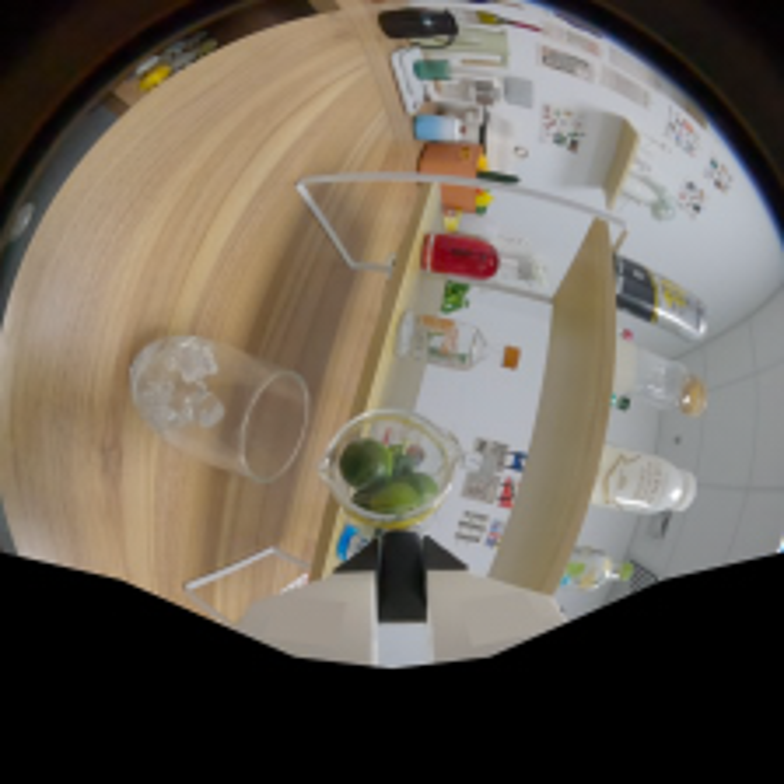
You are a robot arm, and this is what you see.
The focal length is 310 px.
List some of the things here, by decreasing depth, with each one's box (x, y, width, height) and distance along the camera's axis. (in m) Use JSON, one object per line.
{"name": "wooden shelf", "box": [312, 186, 132, 395], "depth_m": 0.265}
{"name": "red bottle", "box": [420, 234, 80, 46], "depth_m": 0.245}
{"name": "clear glass bottle", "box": [396, 312, 126, 59], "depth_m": 0.224}
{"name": "wooden shelf", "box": [490, 220, 126, 375], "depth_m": 0.222}
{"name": "clear glass bottle", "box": [560, 546, 74, 46], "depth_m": 0.175}
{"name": "ice cube", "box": [175, 340, 42, 42], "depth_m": 0.140}
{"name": "ice cube", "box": [196, 392, 28, 35], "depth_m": 0.127}
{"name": "clear glass with ice", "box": [130, 336, 178, 147], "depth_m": 0.125}

